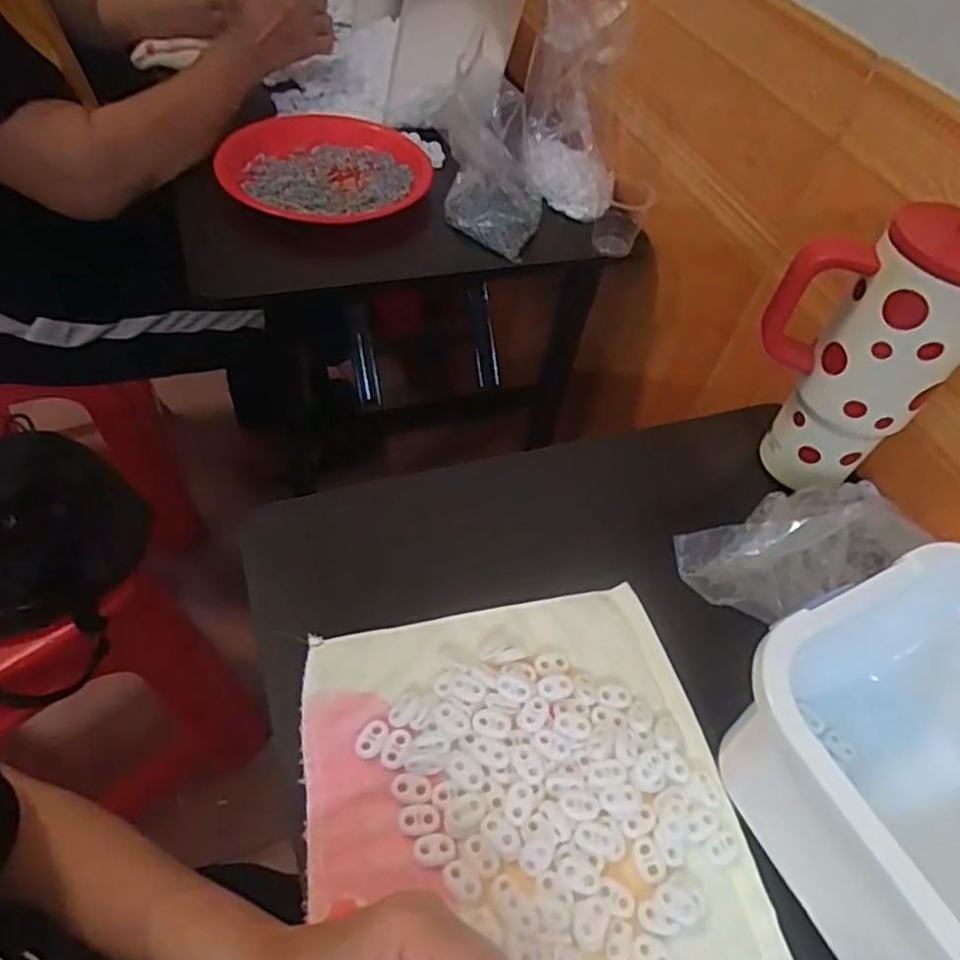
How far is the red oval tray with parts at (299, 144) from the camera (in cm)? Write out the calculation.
Endpoints: (212, 160), (432, 178)
Physical size ≈ 25.8 cm
Size in pixels = √((432 - 212)² + (178 - 160)²) = 221 px
Focal length ≈ 680 px
Depth = focal length · physical size / size in pixels = 680 · 25.8 / 221 = 79.4 cm
